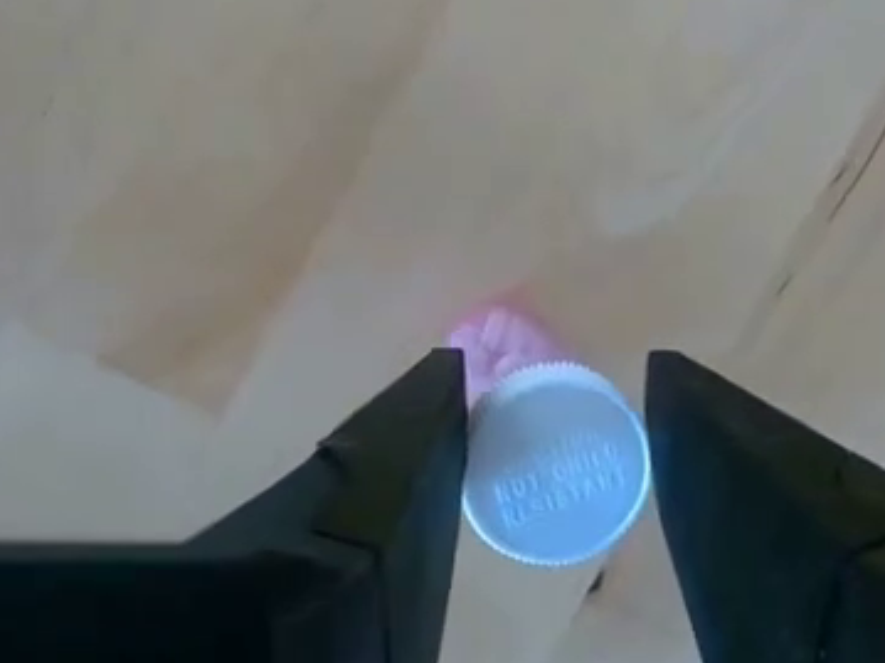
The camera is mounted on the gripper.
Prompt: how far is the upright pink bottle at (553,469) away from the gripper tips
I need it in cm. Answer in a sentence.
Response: Distance from the claw tips to the upright pink bottle at (553,469) is estimated at 1.1 cm.

